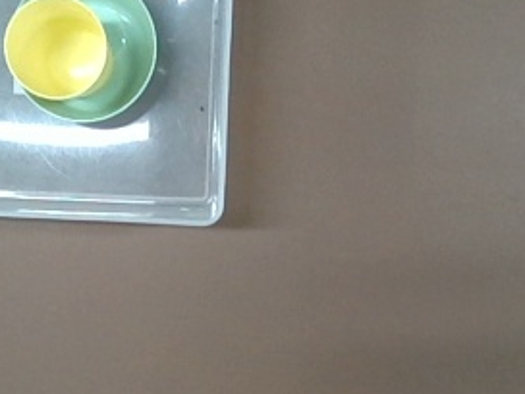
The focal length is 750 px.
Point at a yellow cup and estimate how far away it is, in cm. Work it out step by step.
Location: (58, 60)
Endpoints: (4, 47), (107, 47)
Span in pixels = 107 − 4 = 103 px
Real span ≈ 7.5 cm
Depth = focal length × real span / span in pixels = 750 × 7.5 / 103 = 54.6 cm
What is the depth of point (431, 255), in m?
0.652
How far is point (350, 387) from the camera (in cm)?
66.4
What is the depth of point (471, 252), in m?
0.652
